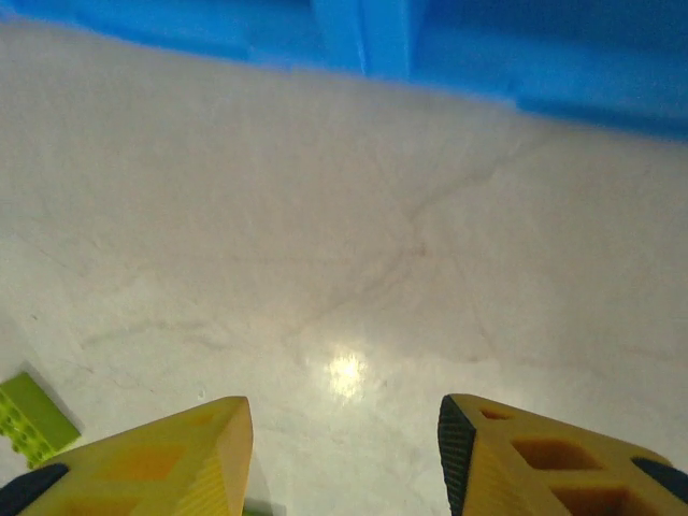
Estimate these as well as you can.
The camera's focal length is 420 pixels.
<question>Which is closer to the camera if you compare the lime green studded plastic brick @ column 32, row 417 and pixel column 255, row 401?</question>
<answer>Pixel column 255, row 401.</answer>
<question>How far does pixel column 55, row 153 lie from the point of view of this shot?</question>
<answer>It's roughly 24.4 centimetres from the lens.</answer>
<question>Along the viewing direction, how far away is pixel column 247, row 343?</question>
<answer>23.1 centimetres from the camera.</answer>
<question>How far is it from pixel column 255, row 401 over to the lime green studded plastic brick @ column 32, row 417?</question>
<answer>I'd say 17.3 centimetres.</answer>
